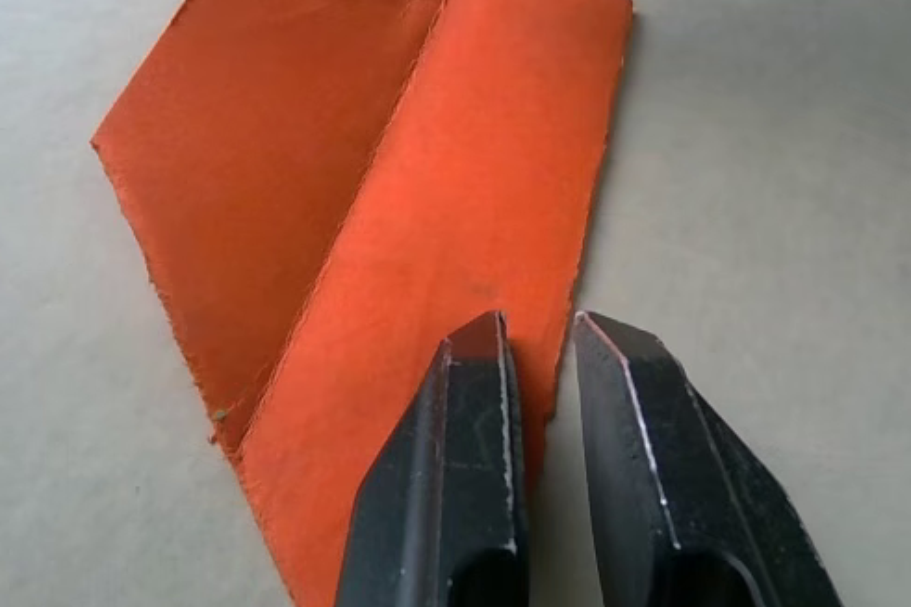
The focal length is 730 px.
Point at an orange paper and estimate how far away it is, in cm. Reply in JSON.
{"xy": [349, 149], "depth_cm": 12.0}
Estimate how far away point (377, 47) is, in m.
0.130
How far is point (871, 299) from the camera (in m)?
0.120
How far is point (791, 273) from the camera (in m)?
0.121
